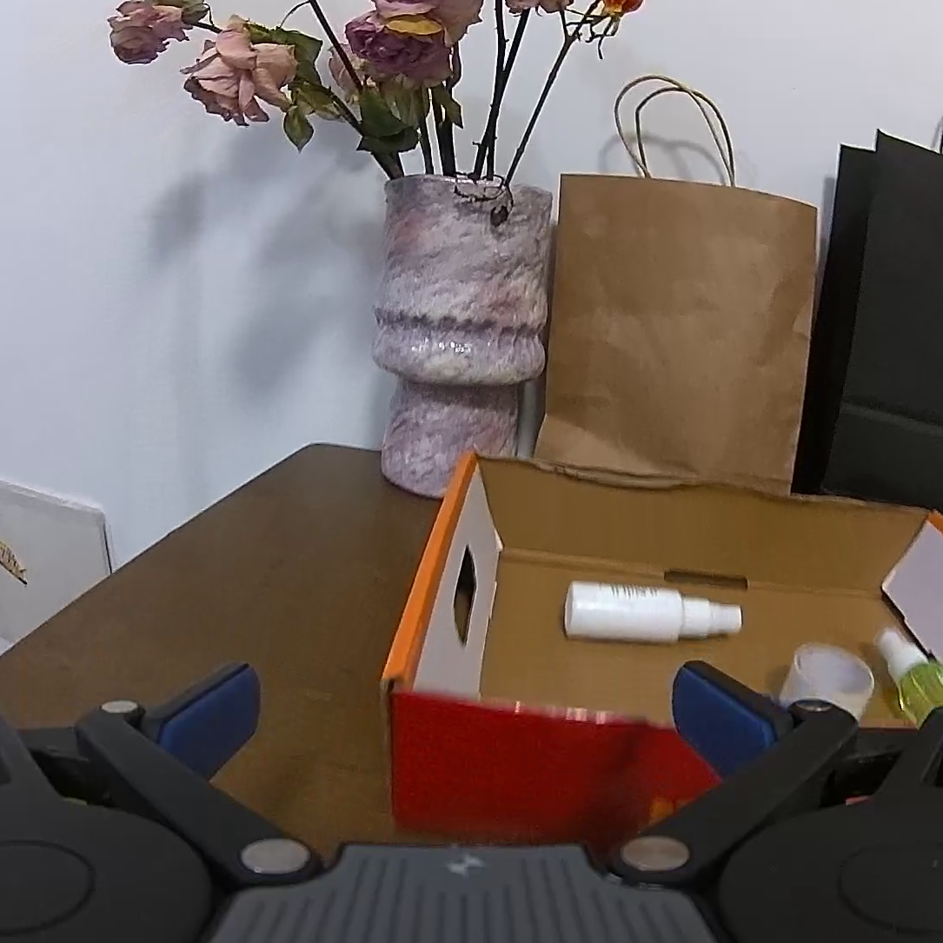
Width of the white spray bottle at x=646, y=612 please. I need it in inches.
1.1 inches.

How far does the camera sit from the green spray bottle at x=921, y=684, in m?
0.262 meters.

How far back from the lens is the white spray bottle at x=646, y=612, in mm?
322 millimeters.

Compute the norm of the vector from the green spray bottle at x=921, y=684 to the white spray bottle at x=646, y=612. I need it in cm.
15.6 centimeters.

